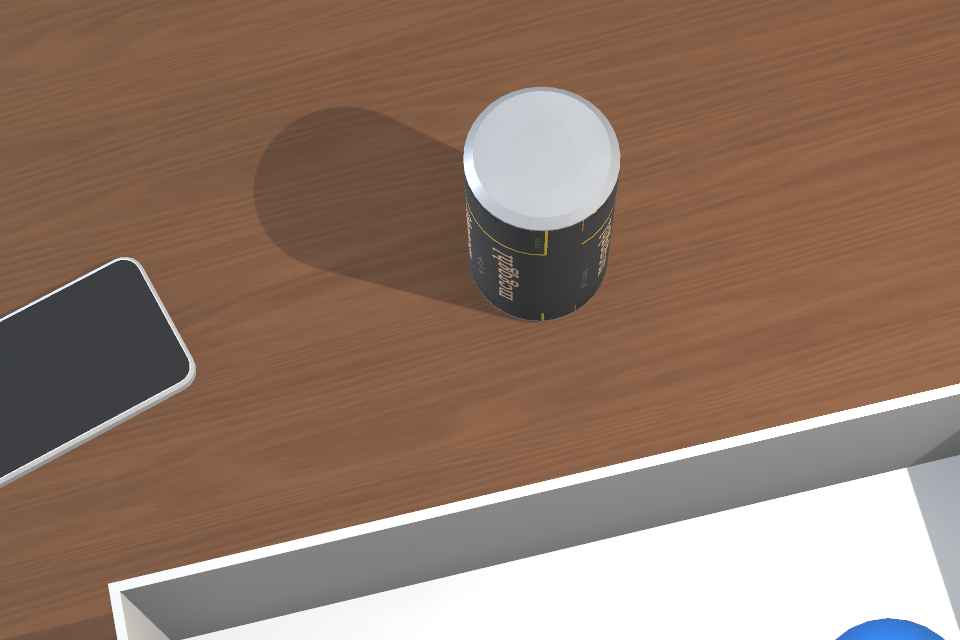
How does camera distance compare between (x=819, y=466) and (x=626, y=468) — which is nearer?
(x=626, y=468)

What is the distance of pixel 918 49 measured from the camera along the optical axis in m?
0.921

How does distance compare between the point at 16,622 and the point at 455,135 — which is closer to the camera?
the point at 16,622

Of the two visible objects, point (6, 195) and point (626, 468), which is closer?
point (626, 468)

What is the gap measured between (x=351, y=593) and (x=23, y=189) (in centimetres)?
26.3

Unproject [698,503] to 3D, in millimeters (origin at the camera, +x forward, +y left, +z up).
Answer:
(814, -96, -81)

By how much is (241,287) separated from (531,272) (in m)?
0.155

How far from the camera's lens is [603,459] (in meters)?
0.854

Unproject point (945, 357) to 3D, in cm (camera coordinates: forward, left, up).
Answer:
(86.8, -21.9, -1.8)

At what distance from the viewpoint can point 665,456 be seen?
73.0cm

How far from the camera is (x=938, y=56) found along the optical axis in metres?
0.920

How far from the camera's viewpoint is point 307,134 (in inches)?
35.89

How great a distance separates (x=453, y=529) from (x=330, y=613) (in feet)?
0.353

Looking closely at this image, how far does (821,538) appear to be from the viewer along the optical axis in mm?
837

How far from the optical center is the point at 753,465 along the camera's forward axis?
30.31 inches

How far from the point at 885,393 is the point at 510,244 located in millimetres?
203

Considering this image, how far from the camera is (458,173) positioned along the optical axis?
2.964ft
